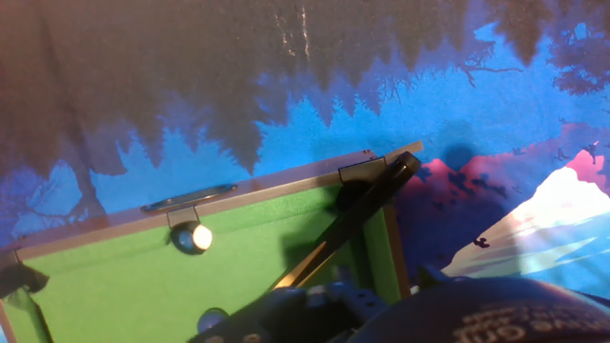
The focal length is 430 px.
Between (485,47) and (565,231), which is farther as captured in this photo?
(565,231)

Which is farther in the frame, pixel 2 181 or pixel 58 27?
pixel 2 181

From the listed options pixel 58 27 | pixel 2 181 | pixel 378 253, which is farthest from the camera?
pixel 2 181

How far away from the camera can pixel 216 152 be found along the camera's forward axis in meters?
0.415

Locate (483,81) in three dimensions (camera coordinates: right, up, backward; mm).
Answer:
(163, 86, -408)

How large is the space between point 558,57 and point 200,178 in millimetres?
357

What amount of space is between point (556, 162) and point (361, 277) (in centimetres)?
22.5

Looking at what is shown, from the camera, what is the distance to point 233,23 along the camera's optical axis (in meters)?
0.394

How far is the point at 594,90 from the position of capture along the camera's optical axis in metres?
0.411

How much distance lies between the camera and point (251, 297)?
39.1 cm

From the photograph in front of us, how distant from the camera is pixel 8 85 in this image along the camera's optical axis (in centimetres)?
40.0

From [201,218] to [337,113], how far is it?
0.522 feet

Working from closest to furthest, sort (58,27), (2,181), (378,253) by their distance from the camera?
1. (378,253)
2. (58,27)
3. (2,181)

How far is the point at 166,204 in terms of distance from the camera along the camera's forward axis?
391 millimetres

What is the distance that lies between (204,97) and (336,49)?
132mm

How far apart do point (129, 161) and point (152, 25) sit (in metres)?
0.129

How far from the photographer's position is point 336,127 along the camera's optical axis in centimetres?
41.3

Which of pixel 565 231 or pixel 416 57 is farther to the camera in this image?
pixel 565 231

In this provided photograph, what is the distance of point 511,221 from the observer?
1.419 feet

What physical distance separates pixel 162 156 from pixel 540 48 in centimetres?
37.1

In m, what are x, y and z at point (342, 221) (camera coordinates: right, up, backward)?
(0.025, -0.038, -0.341)

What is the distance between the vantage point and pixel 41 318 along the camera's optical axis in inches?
15.34

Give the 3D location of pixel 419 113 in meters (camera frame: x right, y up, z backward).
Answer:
(0.104, 0.057, -0.412)
